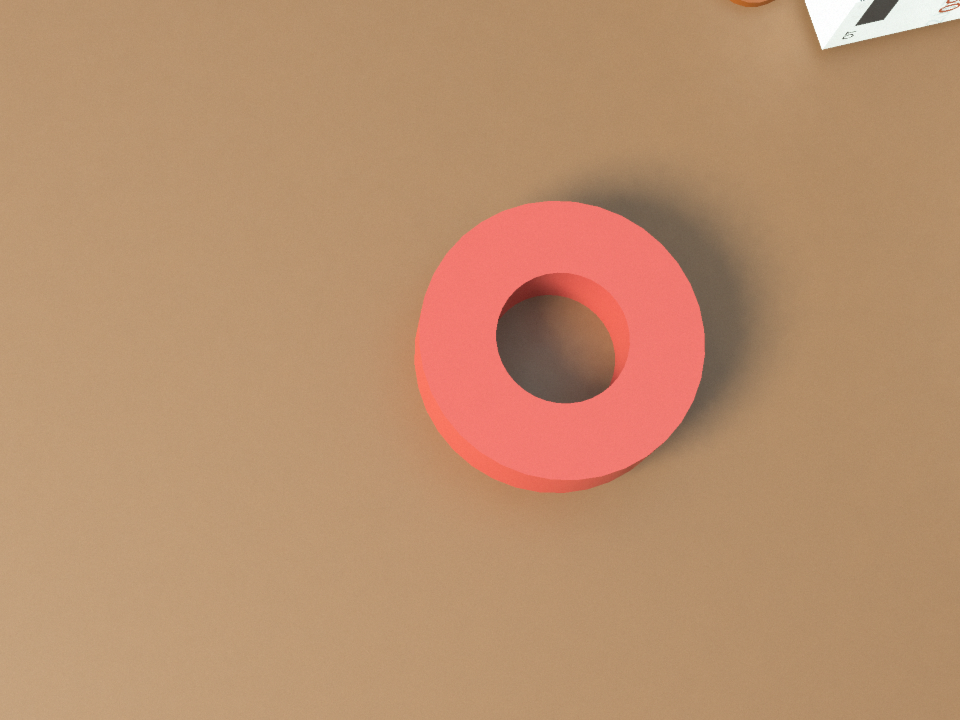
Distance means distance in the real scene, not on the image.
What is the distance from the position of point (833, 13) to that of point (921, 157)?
0.148ft

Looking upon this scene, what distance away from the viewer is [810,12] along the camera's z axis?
407 mm

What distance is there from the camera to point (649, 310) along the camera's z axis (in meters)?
0.367

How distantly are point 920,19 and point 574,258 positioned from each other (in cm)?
11.9

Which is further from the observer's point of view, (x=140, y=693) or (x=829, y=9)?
(x=829, y=9)

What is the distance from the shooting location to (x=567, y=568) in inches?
14.54

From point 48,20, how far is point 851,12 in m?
0.203

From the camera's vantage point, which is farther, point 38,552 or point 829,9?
point 829,9

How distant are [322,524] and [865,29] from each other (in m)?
0.189

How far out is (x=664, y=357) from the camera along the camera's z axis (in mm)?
364

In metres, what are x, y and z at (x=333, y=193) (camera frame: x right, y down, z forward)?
(-0.037, -0.042, 0.386)

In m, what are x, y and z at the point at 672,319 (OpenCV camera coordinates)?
(0.046, -0.010, 0.367)

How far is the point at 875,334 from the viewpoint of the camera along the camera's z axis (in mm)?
391

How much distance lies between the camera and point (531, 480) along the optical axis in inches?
14.19

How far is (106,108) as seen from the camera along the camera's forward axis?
1.265ft

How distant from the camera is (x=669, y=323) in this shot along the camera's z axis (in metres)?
0.367

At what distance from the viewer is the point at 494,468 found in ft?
1.187

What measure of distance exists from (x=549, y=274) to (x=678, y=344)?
3.5 centimetres

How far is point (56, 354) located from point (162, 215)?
0.141ft

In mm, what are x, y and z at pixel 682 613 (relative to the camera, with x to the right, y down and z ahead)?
(49, 61, 369)

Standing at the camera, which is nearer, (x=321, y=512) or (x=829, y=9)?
(x=321, y=512)
